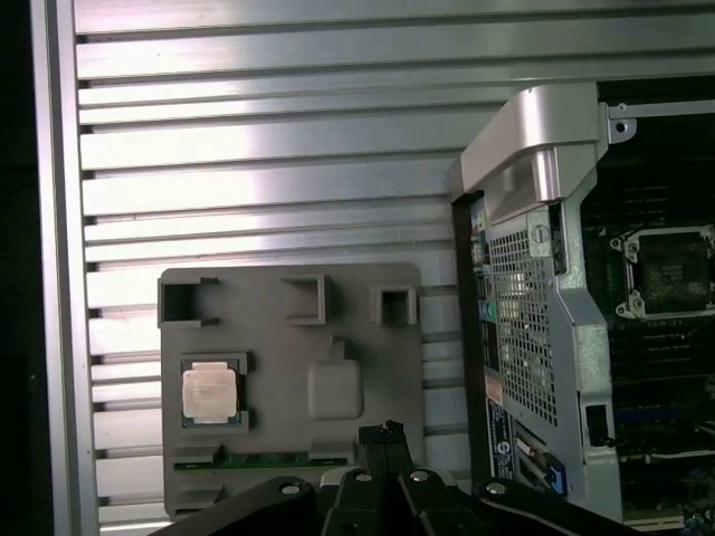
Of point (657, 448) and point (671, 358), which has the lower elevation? Point (671, 358) is lower.
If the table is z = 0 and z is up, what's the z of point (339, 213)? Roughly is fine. Its height is 0 in.
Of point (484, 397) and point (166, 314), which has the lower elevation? Point (484, 397) is lower.
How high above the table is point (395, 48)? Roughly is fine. Its height is 0 in.
